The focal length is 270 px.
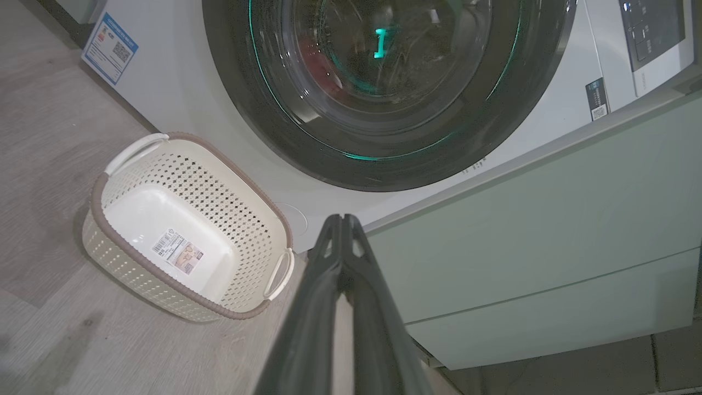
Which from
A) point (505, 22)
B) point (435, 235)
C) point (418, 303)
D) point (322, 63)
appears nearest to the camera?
point (505, 22)

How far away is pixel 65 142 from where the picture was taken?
0.43m

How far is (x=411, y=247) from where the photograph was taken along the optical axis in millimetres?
647

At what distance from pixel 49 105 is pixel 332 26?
49.9 centimetres

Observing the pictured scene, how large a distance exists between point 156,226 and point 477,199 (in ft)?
2.01

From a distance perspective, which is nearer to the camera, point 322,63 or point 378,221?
point 322,63

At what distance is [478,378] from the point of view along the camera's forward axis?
3.626 ft

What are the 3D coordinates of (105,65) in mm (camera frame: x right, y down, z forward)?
(-447, -224, 475)

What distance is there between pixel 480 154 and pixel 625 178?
303 millimetres

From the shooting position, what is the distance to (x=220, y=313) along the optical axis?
1.224ft

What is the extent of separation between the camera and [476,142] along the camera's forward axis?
42.3cm

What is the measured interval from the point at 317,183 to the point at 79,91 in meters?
0.48

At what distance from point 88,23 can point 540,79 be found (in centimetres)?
72.8

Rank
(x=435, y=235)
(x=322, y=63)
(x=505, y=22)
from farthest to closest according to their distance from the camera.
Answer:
1. (x=435, y=235)
2. (x=322, y=63)
3. (x=505, y=22)

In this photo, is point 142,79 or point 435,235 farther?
point 435,235

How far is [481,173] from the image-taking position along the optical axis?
0.49 meters

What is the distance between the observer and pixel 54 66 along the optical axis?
463 millimetres

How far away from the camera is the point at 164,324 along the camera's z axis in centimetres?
43.1

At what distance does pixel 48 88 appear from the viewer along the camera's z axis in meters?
0.44

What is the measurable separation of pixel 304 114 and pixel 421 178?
0.750ft

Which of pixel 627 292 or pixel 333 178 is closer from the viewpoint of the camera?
pixel 333 178

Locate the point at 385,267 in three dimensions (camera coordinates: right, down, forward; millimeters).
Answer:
(97, 210, 706)

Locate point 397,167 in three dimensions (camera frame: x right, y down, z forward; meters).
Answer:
(0.085, -0.035, 0.471)
